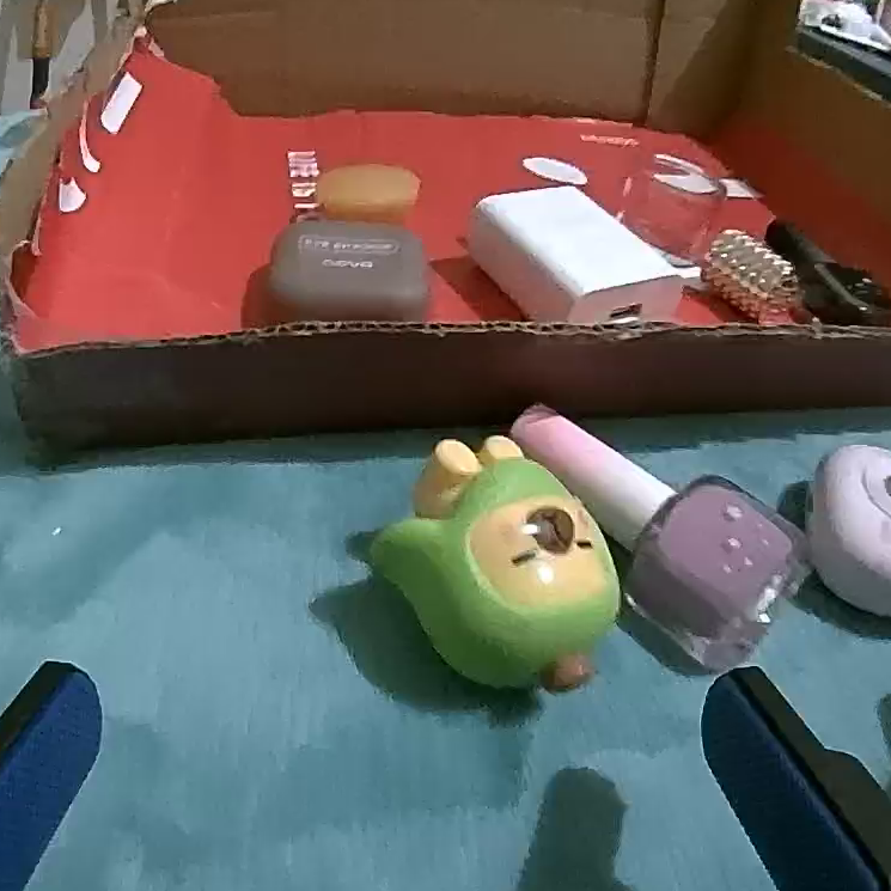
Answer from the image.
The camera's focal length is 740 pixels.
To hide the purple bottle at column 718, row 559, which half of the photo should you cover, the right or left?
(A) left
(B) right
B
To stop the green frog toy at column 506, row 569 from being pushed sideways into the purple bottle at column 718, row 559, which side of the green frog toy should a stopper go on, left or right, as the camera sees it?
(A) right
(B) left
A
